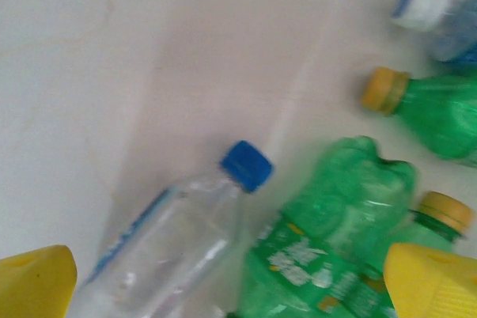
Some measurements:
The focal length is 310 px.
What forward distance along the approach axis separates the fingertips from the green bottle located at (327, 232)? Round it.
Something like 7cm.
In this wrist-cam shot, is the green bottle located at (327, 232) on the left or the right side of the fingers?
Right, judging by the image.
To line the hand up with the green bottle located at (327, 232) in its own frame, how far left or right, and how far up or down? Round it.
Move the gripper 6cm to the right and 5cm down.
